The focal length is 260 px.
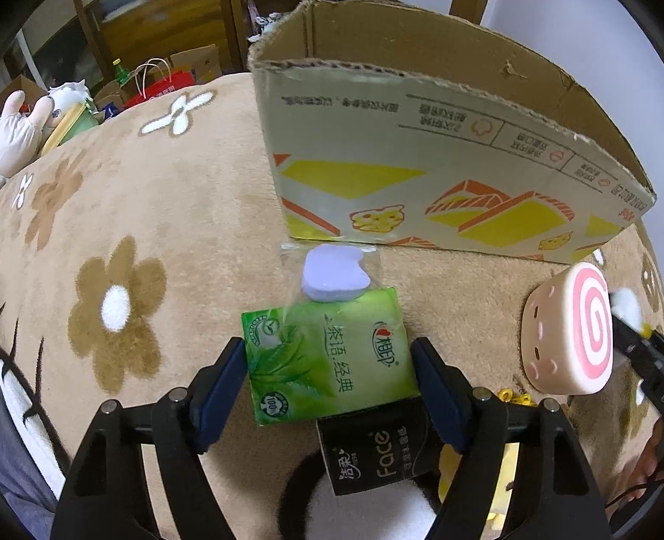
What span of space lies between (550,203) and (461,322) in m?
0.09

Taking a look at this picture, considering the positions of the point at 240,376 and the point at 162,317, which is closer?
the point at 240,376

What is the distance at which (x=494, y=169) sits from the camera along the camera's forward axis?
0.09 meters

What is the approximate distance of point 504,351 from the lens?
0.446 ft

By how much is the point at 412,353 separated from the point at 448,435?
0.04 m

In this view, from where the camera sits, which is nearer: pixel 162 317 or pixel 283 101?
pixel 283 101

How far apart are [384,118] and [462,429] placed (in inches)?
3.88

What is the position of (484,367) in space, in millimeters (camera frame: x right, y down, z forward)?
(93, 59, 132)

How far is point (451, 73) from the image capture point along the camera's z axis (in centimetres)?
15.4

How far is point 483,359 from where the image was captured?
0.14m

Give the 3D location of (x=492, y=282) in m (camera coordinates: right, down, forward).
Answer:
(0.108, 0.008, 0.153)

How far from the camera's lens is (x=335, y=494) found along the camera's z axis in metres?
0.09

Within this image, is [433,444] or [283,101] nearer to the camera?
[283,101]

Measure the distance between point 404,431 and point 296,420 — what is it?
0.170ft

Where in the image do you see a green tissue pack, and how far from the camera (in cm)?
(329, 356), 10.5 cm

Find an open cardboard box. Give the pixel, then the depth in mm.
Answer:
[419,173], 97 mm

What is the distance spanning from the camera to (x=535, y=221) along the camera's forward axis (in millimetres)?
113

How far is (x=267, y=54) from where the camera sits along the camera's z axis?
0.216 ft

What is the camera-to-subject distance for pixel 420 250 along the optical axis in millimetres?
159
